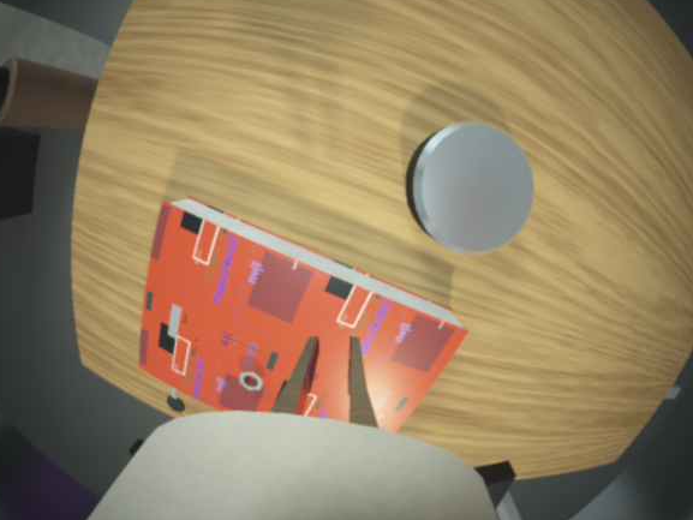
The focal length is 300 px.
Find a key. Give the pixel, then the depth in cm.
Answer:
[175,401], 24.9 cm

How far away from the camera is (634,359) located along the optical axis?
0.811ft

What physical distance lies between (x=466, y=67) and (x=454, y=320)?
0.184 metres

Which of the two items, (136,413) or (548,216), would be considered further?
(136,413)

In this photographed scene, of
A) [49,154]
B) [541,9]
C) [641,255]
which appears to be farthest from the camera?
[49,154]

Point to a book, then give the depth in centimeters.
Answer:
(270, 315), 18.3 centimeters

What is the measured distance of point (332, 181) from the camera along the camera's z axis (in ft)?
0.637

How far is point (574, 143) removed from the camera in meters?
0.181

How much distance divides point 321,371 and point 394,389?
0.055m

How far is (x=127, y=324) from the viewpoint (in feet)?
0.748

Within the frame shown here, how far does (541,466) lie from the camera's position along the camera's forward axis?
29.7cm

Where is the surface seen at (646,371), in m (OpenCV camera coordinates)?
(0.452, 0.173, 0.257)

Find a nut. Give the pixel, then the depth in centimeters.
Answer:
(249, 381), 19.4 centimeters

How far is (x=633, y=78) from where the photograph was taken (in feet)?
0.511

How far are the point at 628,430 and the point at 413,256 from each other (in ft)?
1.891

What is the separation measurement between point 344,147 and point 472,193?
89 millimetres

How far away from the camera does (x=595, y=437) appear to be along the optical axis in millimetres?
289

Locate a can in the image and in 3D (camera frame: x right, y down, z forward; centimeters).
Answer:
(470, 187), at (7.3, -4.2, 16.0)

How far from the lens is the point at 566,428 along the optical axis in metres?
0.273

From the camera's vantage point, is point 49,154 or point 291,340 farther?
point 49,154

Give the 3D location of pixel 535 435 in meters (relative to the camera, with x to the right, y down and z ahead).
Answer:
(0.234, 0.221, 0.271)
